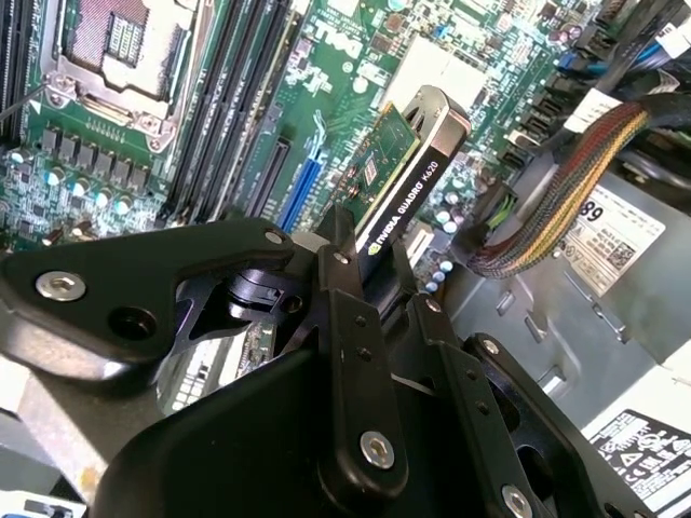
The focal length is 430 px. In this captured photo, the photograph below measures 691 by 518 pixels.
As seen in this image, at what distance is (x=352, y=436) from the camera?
2.50 inches

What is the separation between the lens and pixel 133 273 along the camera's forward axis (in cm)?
7.4

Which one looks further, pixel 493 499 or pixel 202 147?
pixel 202 147

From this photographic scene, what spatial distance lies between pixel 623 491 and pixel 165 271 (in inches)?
3.85

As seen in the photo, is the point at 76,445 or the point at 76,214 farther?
the point at 76,214

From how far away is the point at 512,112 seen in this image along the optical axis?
24.2 centimetres

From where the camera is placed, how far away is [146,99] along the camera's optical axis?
9.19 inches

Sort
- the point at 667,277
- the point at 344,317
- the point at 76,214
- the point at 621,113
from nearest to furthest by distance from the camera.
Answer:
the point at 344,317
the point at 667,277
the point at 621,113
the point at 76,214

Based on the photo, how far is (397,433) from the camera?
0.07m

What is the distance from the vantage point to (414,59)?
0.23 meters

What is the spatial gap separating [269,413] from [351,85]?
205 millimetres

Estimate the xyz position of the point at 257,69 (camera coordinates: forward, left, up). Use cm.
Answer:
(22.8, 4.7, 10.1)

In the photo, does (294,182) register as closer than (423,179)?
No

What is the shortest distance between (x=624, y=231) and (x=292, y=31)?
18.6 cm

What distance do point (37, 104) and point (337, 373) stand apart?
25.9 cm

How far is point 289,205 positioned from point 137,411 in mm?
211

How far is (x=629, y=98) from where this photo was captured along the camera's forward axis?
18.9 cm

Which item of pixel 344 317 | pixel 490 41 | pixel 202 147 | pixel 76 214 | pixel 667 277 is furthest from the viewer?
pixel 76 214

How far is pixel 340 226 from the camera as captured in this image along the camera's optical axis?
5.35 inches

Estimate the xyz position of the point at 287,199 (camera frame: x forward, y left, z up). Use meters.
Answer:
(0.265, 0.035, 0.037)

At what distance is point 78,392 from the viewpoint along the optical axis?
61mm

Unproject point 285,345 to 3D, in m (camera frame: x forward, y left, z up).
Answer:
(0.108, 0.015, -0.022)

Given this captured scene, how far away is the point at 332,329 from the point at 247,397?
0.072ft
